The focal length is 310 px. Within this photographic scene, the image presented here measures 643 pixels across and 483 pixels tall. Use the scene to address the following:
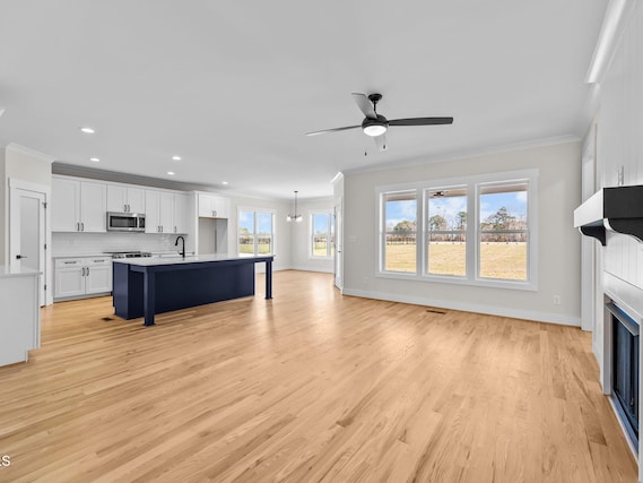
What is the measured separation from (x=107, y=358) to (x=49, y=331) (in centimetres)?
160

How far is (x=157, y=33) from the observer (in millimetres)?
2255

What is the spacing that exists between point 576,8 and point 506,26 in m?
0.39

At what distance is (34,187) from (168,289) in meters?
2.90

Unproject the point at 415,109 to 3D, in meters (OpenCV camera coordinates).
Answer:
(1.05, -1.47, 3.44)

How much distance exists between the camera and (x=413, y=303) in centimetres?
571

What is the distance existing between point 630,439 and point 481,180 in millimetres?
3918

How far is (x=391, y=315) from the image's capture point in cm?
494

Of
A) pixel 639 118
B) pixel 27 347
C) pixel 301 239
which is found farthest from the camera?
pixel 301 239

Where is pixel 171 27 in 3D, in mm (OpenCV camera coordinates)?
(-1023, -1460, 2191)

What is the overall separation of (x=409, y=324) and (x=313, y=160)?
10.9ft

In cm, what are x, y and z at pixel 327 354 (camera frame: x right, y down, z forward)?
(6, 118, 328)

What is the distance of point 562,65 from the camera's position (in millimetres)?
2535

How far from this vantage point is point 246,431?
200cm

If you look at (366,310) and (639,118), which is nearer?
(639,118)

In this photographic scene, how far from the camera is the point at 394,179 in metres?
6.00

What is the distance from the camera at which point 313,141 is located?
15.5 feet

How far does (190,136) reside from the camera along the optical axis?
15.0 ft

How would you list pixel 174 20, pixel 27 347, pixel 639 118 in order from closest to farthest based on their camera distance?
pixel 639 118
pixel 174 20
pixel 27 347

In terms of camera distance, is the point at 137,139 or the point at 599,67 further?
the point at 137,139

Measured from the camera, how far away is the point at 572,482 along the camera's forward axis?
5.01 feet

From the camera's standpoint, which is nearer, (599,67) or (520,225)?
(599,67)

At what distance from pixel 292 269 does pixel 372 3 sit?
10.1 meters
